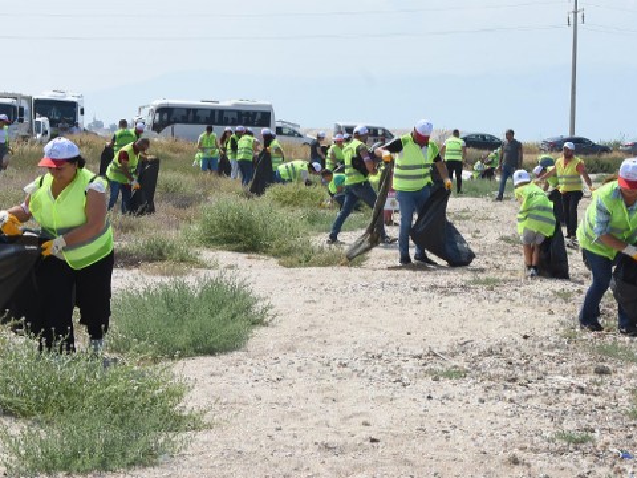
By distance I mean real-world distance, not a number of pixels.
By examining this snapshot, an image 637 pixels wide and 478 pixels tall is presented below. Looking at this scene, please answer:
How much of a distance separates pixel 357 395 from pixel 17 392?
209cm

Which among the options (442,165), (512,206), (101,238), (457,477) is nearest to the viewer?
(457,477)

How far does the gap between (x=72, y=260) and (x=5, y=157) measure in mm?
19801

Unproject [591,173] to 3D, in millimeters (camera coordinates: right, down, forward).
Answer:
(10076, -2427, 47951)

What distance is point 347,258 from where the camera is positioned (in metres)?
15.3

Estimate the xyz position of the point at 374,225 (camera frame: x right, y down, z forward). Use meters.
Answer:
(0.66, -0.16, 15.28)

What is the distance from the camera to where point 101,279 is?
8152 millimetres

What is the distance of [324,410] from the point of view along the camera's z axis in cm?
758

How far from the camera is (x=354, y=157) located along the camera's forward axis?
16.6 metres

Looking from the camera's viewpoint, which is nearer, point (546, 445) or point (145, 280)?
point (546, 445)

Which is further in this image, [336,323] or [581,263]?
[581,263]

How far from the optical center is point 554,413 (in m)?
7.63

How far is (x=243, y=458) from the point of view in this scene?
6.41 metres

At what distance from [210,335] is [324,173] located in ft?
39.5

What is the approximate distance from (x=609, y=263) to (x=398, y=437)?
3.98 metres

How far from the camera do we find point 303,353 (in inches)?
369

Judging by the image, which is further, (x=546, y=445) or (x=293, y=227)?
(x=293, y=227)

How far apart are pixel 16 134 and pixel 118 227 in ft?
92.7

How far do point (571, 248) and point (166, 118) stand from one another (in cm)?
3547

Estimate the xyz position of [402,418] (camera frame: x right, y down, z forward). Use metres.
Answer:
(0.48, 1.02, 7.39)

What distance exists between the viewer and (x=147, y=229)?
58.7 ft

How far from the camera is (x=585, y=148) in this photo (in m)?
56.8

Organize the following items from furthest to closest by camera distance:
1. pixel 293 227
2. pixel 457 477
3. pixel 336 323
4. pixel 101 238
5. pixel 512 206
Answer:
1. pixel 512 206
2. pixel 293 227
3. pixel 336 323
4. pixel 101 238
5. pixel 457 477
